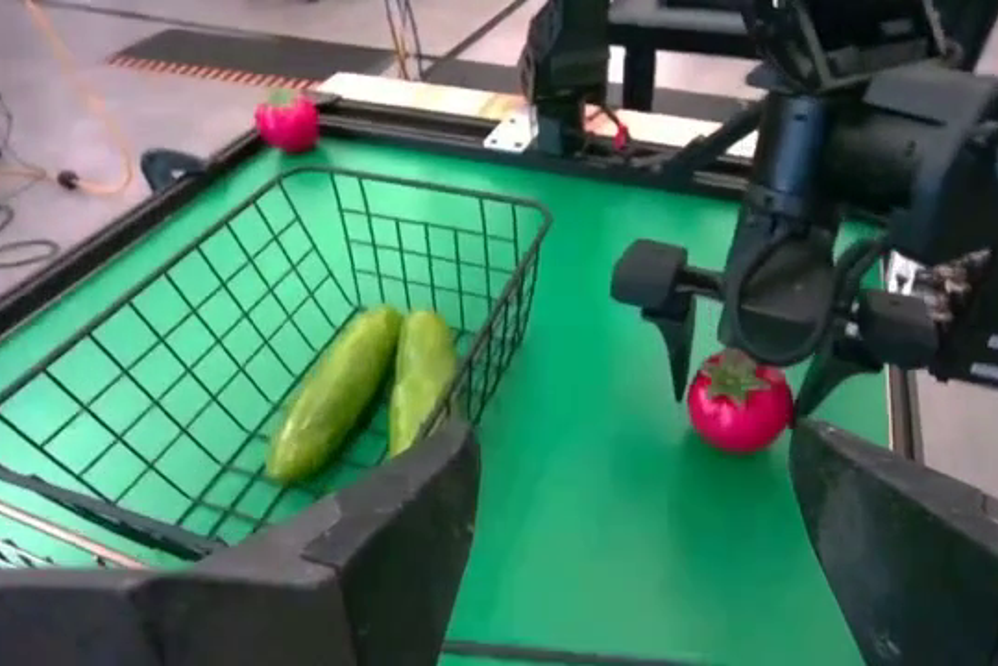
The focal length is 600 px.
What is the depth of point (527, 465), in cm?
41.4
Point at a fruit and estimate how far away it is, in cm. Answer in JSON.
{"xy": [339, 389], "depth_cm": 41.4}
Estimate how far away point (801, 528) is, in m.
0.381
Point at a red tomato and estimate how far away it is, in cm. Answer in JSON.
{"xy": [285, 117], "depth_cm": 68.3}
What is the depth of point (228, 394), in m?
0.459
